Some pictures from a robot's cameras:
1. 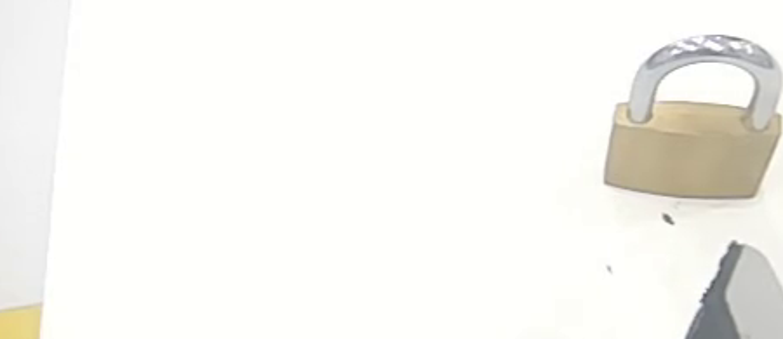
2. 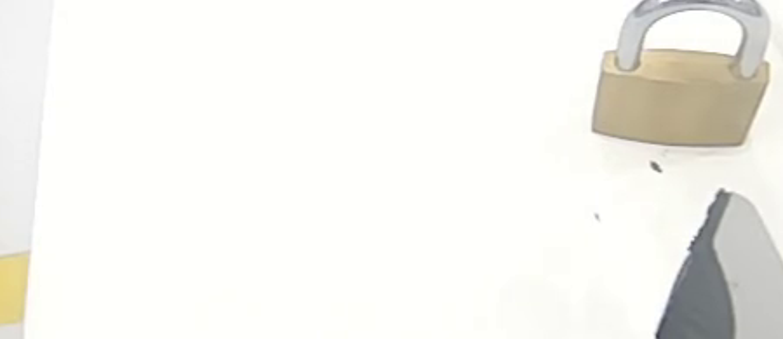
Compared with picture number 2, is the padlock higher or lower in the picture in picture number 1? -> lower
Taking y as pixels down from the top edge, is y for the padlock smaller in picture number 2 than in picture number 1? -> yes
